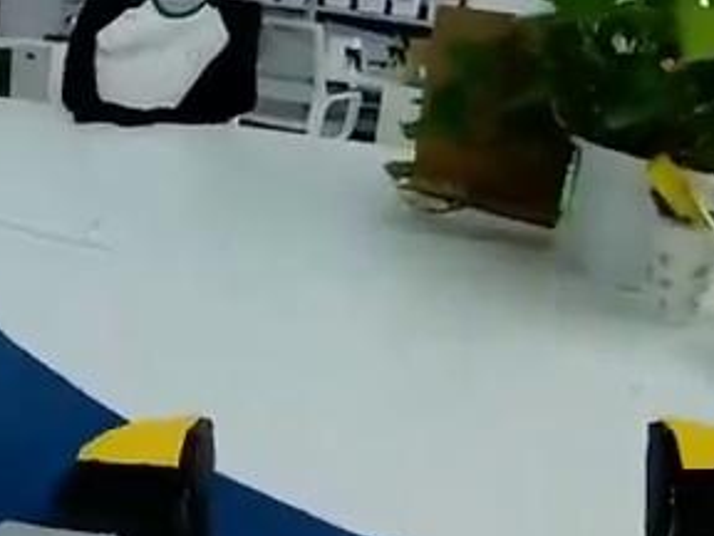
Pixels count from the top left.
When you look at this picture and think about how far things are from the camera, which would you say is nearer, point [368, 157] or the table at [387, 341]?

the table at [387, 341]

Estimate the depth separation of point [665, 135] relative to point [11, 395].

15.3 cm

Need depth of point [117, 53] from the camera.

98.8 cm

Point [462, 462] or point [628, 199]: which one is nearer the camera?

point [462, 462]

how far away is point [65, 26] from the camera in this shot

501.8 cm

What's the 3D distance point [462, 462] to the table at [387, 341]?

11.5 cm

